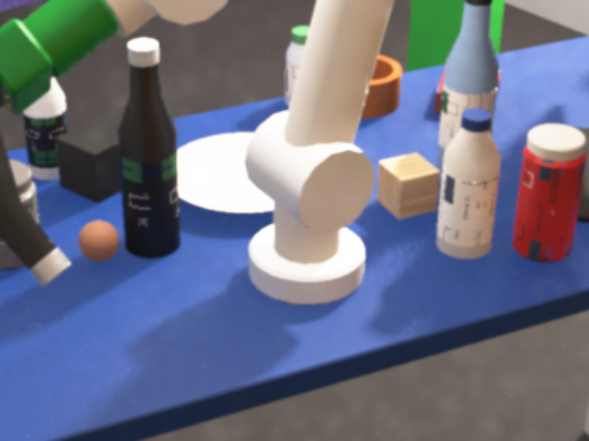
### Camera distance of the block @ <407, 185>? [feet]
4.6 ft

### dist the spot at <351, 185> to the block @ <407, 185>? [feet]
0.6 ft

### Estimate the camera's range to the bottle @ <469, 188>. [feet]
4.3 ft

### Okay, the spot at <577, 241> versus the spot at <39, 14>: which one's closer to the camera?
the spot at <39, 14>

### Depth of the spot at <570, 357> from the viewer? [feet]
8.4 ft

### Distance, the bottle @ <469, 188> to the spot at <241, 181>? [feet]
1.0 ft

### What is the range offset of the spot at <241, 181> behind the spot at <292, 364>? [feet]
1.0 ft

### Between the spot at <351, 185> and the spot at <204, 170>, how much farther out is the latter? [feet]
0.9 ft

